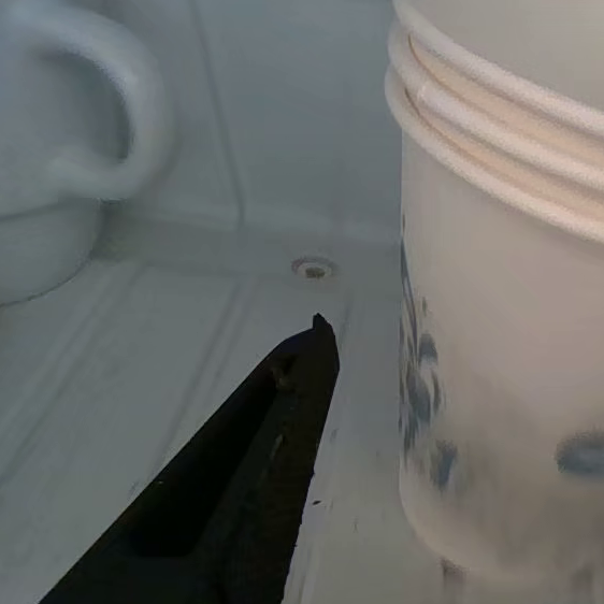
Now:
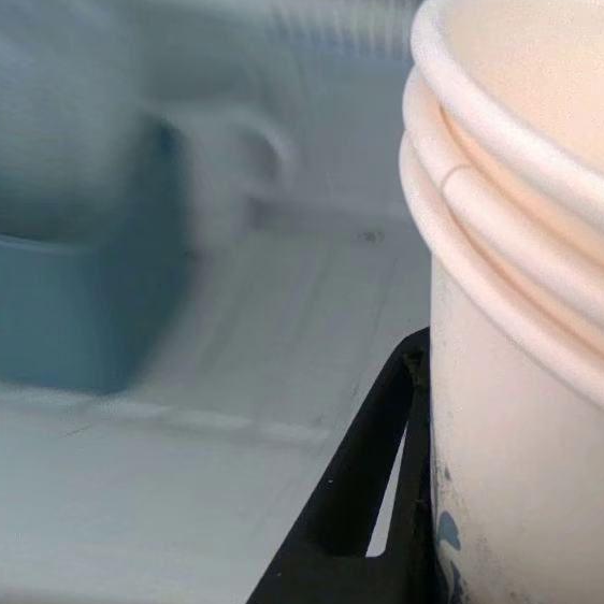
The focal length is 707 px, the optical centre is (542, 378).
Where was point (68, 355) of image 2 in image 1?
out of view
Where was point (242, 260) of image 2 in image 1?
[73, 317]
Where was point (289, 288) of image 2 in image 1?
[163, 366]
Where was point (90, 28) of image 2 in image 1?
out of view
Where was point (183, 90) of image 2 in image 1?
out of view
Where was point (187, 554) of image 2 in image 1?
out of view
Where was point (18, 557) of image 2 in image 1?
out of view
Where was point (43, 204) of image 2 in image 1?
out of view
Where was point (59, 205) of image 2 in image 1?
out of view
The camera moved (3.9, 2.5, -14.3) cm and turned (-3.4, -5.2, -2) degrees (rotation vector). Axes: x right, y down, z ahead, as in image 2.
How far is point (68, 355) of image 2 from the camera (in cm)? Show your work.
Same point in image 1: out of view, so can't triangulate
Depth ≈ 24.4 cm
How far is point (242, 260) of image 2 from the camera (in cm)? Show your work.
Same point in image 1: (73, 317)
Lens distortion: small
Without the rotation = (73, 317) rotated by (3.4, 5.2, 2) degrees = (160, 264)
Parallax in x = 160 − 242 = -82 px
Pixels from centre = 160 − 542 = -382 px
Depth = (focal length × move right − pixels from centre × move ahead) ÷ parallax = (707 × 3.9 − (-382) × (-14.3)) ÷ (-82) = (2757.3 − 5462.6) ÷ (-82) = -2705.3 ÷ (-82) = 33.0 cm
